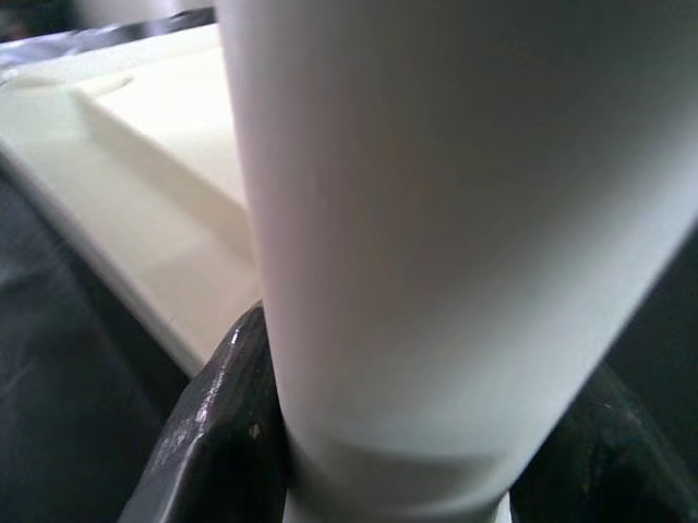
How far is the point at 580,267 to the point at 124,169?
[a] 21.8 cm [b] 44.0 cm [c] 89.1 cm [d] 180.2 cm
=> a
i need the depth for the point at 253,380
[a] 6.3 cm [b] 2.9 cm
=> a
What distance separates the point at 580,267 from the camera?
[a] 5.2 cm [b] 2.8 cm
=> a
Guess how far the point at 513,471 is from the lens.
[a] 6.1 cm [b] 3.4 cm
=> a
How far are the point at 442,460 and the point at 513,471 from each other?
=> 1.3 cm.
